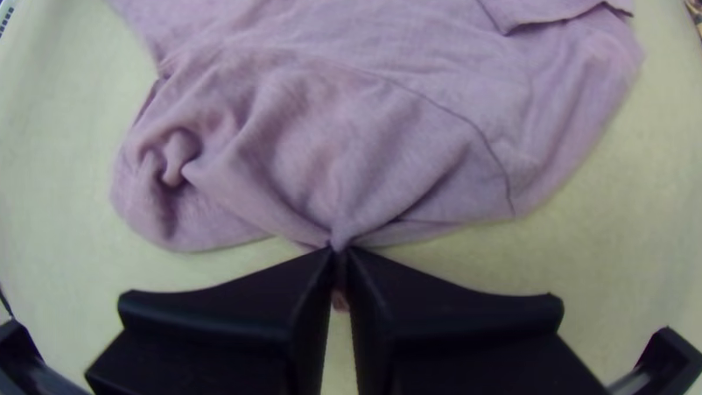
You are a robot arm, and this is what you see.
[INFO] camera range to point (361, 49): 117 millimeters.
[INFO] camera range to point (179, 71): 121 millimeters.
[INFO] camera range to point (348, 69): 117 millimeters.
